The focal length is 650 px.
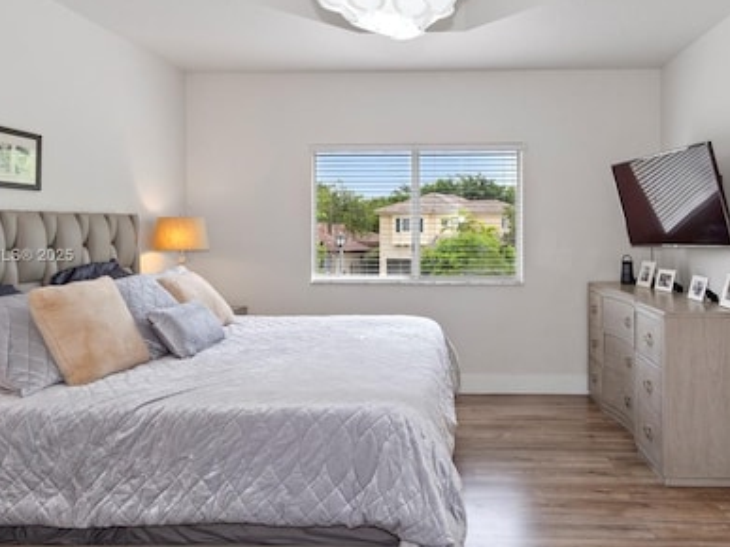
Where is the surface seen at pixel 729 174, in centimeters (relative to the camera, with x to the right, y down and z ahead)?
(217, -59, 362)

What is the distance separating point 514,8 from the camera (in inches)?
144

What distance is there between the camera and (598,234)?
4.98 meters

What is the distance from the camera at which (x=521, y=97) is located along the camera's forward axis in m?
5.00

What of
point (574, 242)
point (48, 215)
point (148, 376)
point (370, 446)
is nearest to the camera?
point (370, 446)

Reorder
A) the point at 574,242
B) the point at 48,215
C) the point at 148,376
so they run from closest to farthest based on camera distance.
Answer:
the point at 148,376
the point at 48,215
the point at 574,242

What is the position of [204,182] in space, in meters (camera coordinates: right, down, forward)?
(-1.28, -0.74, 5.38)

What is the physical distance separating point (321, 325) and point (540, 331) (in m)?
2.14

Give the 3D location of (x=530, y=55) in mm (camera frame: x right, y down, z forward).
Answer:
(1204, -1577, 4525)

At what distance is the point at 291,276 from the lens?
210 inches

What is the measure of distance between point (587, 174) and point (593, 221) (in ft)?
1.25

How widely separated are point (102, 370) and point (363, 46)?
283 cm

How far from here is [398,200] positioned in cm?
527

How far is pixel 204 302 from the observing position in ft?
12.3

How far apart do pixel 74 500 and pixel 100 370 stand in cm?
54

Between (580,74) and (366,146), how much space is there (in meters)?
1.79

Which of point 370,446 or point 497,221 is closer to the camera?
point 370,446

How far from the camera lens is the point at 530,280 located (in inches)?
200

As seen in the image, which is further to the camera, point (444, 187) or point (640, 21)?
point (444, 187)

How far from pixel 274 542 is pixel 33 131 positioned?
2582 millimetres

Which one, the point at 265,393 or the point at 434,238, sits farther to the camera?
the point at 434,238

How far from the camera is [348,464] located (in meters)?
1.97

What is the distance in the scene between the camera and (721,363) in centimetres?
318
